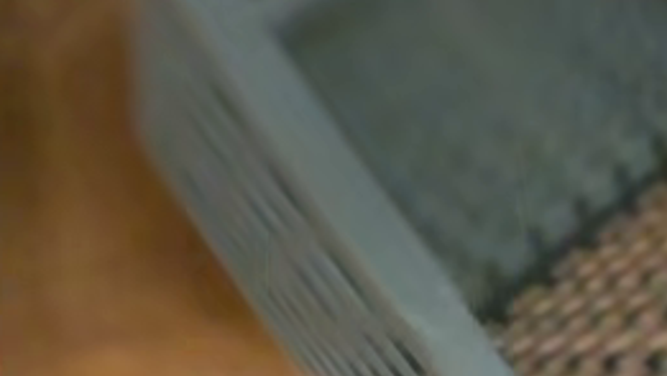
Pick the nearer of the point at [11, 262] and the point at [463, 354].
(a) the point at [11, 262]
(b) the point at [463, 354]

b

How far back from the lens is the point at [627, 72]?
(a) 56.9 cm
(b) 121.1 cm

a

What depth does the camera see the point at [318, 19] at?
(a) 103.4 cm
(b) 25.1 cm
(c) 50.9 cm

c

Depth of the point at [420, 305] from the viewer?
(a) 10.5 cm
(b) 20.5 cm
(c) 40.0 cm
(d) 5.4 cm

b

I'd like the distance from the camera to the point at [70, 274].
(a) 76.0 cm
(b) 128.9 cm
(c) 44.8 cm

c

